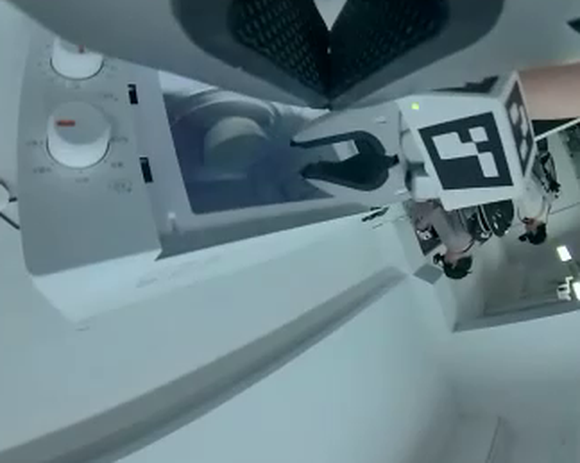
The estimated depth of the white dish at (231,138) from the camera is 0.42 meters.
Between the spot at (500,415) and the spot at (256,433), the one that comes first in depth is the spot at (256,433).
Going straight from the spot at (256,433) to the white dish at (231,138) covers 1.28 meters.
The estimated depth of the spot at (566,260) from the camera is 3.57 meters.
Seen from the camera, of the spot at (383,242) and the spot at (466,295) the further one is the spot at (466,295).
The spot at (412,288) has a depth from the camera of 2.32 meters.
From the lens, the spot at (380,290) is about 2.13 meters away.
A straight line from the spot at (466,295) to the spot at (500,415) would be 1.66 meters long.
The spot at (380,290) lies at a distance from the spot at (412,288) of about 0.44 meters.
